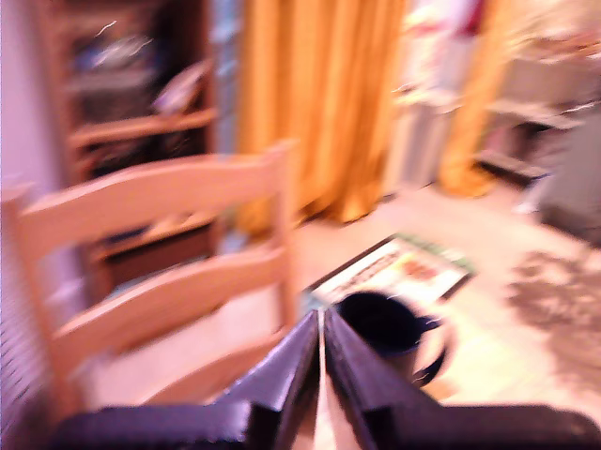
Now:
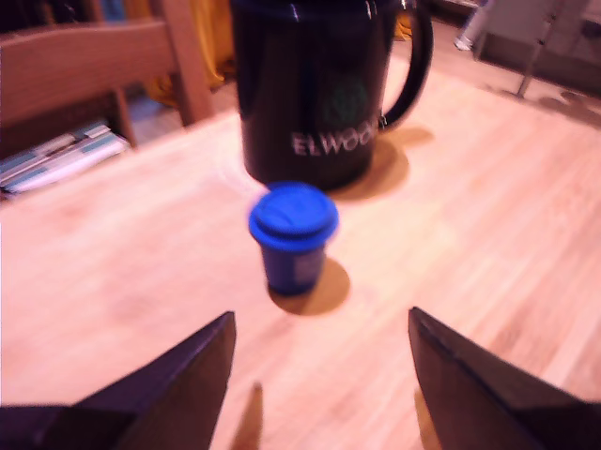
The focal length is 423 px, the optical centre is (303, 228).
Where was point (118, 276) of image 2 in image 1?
out of view
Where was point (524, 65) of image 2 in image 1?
[586, 237]
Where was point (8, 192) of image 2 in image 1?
hidden
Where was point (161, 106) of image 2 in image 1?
[247, 238]
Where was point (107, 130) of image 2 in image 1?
hidden
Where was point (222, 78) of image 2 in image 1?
[298, 221]
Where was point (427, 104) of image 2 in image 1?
[458, 357]
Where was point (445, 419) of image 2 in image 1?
on the gripper
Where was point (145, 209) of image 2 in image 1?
hidden
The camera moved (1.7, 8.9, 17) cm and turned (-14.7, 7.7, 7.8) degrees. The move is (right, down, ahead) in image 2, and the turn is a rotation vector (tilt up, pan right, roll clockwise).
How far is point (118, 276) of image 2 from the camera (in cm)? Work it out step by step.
Match in image 1: out of view, so can't triangulate
Estimated depth ≈ 19.2 cm
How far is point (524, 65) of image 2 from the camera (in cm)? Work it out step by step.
Match in image 1: (586, 237)
Lens distortion: small
Corrected for the turn = (586, 237) rotated by (14.7, -7.7, -7.8) degrees = (510, 96)
Shift in y = 96 − 65 = 31 px
Pixels from centre = 96 − 228 = -132 px
Depth = (focal length × move down − pixels from centre × move ahead) / shift = (423 × 8.9 − (-132) × 17) / 31 = (3764.7 − (-2244)) / 31 = 6008.7 / 31 = 193.8 cm
